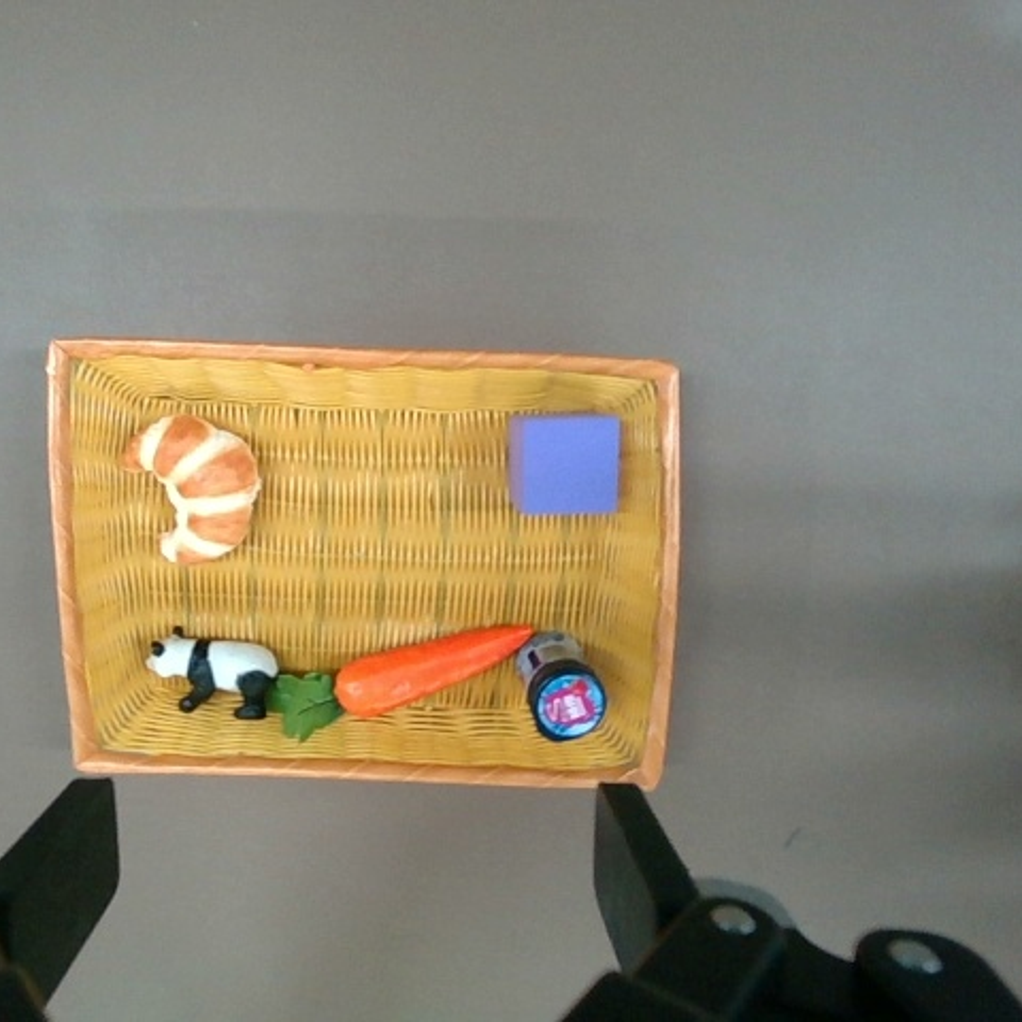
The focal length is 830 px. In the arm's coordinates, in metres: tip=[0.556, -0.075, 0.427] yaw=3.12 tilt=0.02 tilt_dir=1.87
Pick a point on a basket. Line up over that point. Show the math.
Basket: pixel (388, 541)
Spot straight below the gripper: (388, 542)
Gap right in the picture ~ 0.000 m
Gap up in the picture ~ 0.001 m
Picture right, in the arm's axes = (cos(yaw), sin(yaw)) = (cos(3.12), sin(3.12)) = (-1.000, 0.022)
Picture up, in the arm's axes = (-sin(yaw), cos(yaw)) = (-0.022, -1.000)
Move = gap right * picture right + gap up * picture up = 0.000 * (-1.000, 0.022) + 0.001 * (-0.022, -1.000) = (0.000, -0.001) m
New position = tip + move = (0.556, -0.075) + (0.000, -0.001) = (0.556, -0.076) m
Distance to move = sqrt(0.000**2 + (-0.001)**2) = 0.001 m
Lined up to begin with (within 0.02 m)? 0.001 < 0.02, so yes
